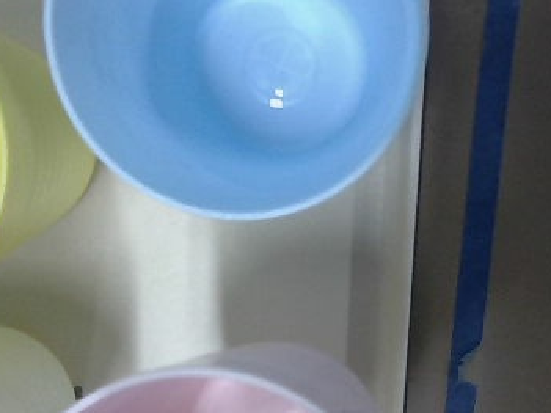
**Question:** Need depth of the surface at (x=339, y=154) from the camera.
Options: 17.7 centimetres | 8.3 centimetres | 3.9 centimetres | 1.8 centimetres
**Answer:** 17.7 centimetres

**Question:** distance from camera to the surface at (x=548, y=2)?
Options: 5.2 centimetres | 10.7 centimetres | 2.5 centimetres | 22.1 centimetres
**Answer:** 22.1 centimetres

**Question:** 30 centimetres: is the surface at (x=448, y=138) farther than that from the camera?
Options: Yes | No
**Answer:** No

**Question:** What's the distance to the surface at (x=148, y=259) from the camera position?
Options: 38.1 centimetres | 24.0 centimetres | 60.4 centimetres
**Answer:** 24.0 centimetres

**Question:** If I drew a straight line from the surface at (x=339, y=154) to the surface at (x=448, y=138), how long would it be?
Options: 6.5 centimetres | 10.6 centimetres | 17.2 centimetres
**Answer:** 6.5 centimetres

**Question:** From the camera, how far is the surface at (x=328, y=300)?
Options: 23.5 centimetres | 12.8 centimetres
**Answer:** 23.5 centimetres

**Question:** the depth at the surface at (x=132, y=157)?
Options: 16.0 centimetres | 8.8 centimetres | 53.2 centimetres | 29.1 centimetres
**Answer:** 16.0 centimetres

